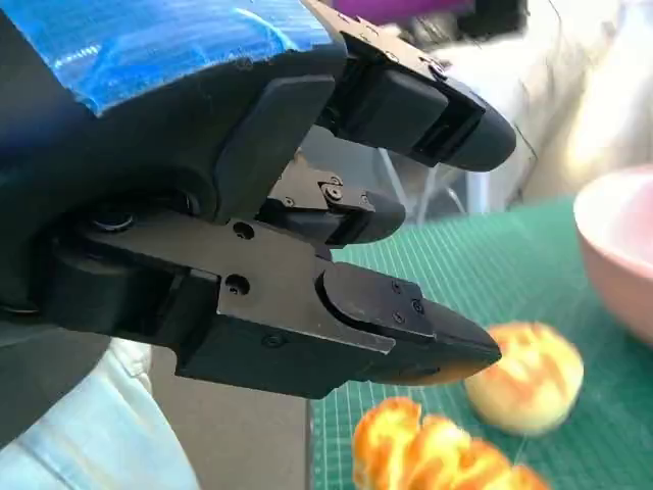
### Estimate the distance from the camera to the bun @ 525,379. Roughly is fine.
25 cm

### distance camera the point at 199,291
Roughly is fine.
6 cm

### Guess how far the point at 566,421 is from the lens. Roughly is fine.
26 cm

